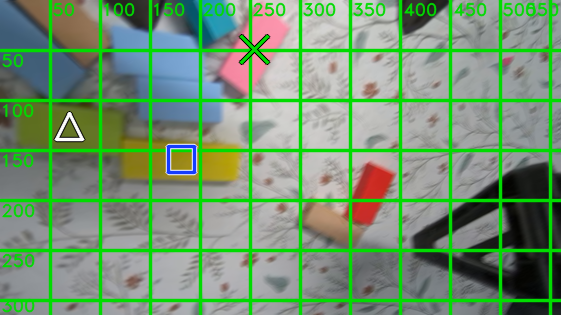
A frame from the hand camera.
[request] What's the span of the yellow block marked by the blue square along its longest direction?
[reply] 90 millimetres
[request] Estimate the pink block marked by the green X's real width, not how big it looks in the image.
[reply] 29 millimetres
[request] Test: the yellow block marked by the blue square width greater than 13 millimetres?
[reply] yes
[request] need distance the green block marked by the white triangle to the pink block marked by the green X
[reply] 141 millimetres
